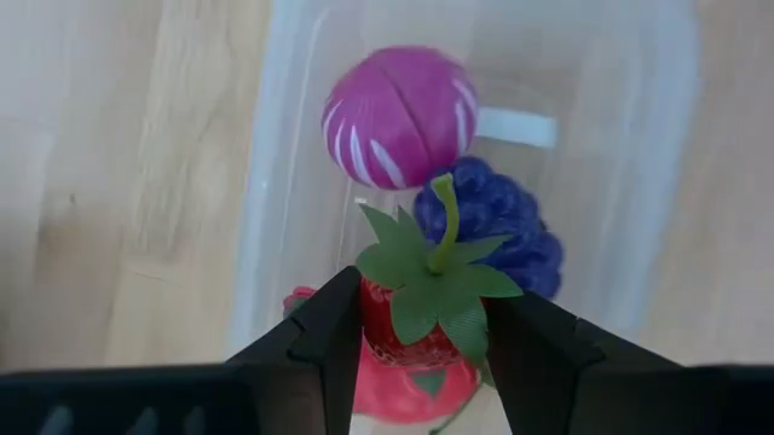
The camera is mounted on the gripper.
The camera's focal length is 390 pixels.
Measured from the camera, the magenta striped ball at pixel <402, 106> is 12 centimetres away.
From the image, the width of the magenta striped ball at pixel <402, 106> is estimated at 5 centimetres.
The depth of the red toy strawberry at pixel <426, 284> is 9 centimetres.
